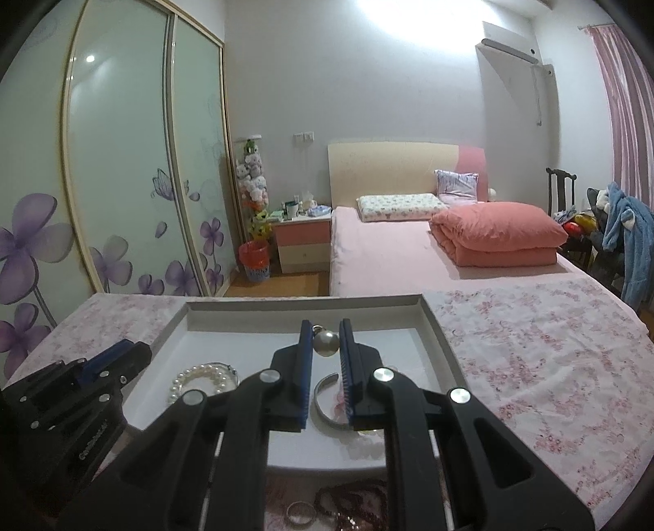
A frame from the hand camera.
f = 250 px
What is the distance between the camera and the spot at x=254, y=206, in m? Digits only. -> 2.048
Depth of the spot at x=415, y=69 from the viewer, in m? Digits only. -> 1.634
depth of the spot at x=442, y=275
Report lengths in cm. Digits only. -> 102.0
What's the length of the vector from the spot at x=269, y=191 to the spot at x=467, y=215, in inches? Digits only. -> 66.2
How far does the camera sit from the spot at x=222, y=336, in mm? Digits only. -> 303
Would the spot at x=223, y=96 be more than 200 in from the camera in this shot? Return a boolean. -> False
